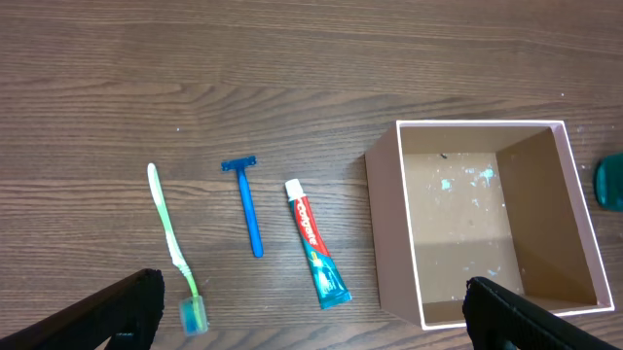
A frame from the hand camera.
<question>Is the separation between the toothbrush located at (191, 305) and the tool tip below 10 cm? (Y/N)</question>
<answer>N</answer>
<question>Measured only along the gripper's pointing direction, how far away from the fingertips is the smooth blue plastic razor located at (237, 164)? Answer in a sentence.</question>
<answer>The gripper's remaining advance to be level with the smooth blue plastic razor located at (237, 164) is 26.0 cm.</answer>
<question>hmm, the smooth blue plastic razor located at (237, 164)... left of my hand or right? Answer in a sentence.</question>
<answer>In the photo, the smooth blue plastic razor located at (237, 164) is found to the left of the gripper.</answer>
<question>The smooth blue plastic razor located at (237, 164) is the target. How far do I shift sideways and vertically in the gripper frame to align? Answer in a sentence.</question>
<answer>To line the gripper up with the smooth blue plastic razor located at (237, 164) in its own frame, it should move 8.6 cm left and 7.6 cm down.</answer>
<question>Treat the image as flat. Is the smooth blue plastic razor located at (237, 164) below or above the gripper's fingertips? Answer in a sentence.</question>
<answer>The smooth blue plastic razor located at (237, 164) appears above the gripper's fingertips in the image.</answer>
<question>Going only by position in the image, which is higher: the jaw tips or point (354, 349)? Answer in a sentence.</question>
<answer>In the image, the jaw tips appear higher than point (354, 349).</answer>
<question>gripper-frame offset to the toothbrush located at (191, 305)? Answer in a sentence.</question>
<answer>The hand-frame displacement from the fingertips to the toothbrush located at (191, 305) is 12.3 cm left, 18.7 cm down and 15.7 cm forward.</answer>
